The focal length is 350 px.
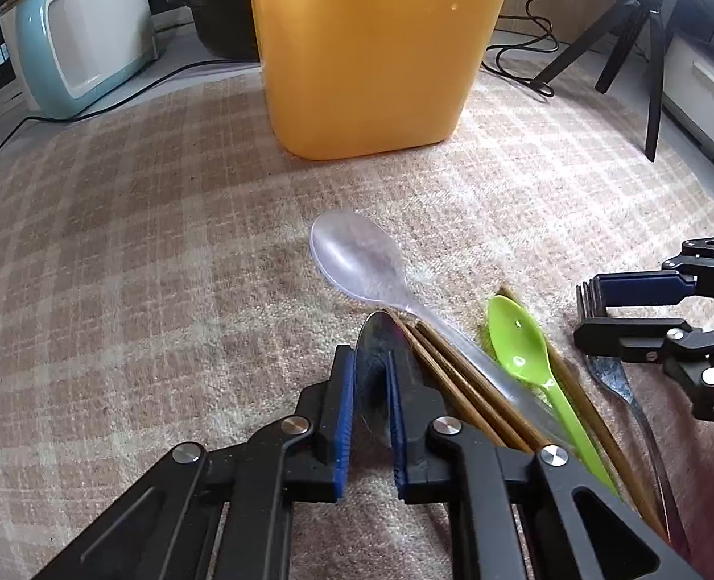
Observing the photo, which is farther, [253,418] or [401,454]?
[253,418]

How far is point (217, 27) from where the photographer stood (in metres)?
0.23

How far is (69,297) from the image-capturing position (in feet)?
0.45

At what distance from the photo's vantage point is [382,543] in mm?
102

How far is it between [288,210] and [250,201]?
0.02 m

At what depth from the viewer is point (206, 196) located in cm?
17.6

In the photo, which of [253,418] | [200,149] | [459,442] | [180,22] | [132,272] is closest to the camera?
[459,442]

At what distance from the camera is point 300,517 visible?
0.11 meters

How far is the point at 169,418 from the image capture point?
11.9cm

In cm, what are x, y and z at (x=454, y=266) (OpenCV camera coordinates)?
(4.7, -1.1, 16.4)

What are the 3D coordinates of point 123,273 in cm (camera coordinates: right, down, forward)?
(-11.7, -0.7, 14.8)

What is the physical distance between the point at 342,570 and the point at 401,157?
0.696ft

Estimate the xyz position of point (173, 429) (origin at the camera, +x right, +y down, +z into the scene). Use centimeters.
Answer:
(-7.2, 5.5, 11.7)

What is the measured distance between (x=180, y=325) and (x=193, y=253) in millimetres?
38

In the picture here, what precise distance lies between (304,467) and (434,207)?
0.15m

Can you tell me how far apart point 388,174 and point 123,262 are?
15.4 cm

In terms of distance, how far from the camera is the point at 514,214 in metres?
0.18

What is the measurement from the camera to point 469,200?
18.8 centimetres

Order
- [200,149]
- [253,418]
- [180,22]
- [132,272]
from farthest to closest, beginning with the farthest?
[180,22] → [200,149] → [132,272] → [253,418]

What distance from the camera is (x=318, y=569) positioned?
9.6cm

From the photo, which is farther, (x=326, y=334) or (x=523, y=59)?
(x=523, y=59)

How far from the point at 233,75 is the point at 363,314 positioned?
24.6 cm

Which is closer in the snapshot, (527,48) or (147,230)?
(147,230)
